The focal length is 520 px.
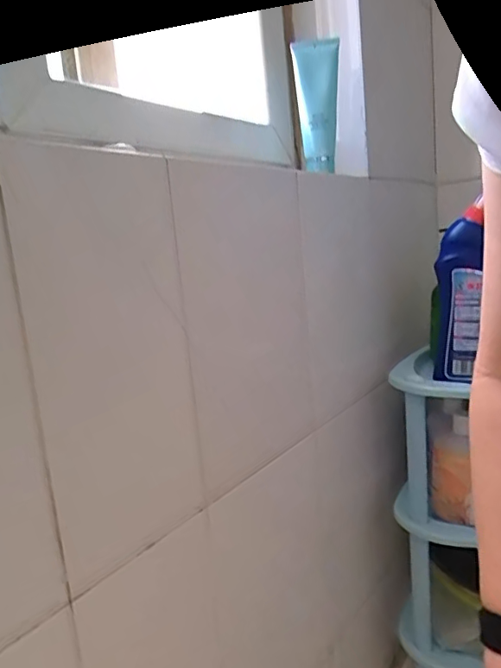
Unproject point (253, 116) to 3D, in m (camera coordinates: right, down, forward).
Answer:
(0.006, -0.458, 1.090)

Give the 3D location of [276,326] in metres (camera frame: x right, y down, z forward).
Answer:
(0.031, -0.009, 0.609)

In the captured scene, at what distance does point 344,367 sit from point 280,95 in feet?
1.381

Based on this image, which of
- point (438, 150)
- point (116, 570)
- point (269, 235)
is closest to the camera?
point (116, 570)

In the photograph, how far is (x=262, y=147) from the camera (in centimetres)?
72.4

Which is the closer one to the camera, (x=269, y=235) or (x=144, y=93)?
(x=269, y=235)

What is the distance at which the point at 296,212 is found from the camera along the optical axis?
59.5cm

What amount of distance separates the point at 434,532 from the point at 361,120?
587 millimetres

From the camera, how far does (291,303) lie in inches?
24.32

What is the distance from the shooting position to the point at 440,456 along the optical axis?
2.364 feet

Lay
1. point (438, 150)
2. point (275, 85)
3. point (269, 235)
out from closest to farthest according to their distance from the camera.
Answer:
point (269, 235) → point (275, 85) → point (438, 150)

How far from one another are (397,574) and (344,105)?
751mm

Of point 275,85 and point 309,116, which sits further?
point 275,85

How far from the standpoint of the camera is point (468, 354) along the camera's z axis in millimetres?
682

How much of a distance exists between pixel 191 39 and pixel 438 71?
0.481m

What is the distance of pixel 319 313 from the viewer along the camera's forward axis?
0.660 metres

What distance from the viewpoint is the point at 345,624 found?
2.399ft

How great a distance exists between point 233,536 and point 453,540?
339 millimetres

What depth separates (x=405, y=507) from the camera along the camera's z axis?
0.725 metres

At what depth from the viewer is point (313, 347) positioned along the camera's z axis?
0.656 metres

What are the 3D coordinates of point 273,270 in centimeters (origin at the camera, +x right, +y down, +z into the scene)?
(2.6, -7.1, 58.2)

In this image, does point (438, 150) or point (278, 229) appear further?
point (438, 150)

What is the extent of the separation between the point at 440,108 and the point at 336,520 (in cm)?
80.3
